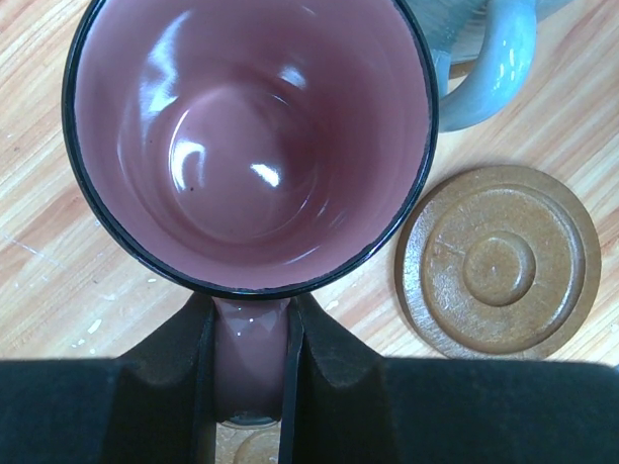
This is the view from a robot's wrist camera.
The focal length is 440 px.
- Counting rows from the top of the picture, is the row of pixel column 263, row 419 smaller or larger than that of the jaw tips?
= larger
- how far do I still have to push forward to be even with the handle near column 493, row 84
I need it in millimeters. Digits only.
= 51
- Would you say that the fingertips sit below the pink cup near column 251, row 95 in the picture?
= yes
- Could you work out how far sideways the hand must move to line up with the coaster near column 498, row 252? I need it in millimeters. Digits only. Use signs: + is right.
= 126
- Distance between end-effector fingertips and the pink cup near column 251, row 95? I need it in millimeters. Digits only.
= 61
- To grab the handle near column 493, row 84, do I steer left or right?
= right
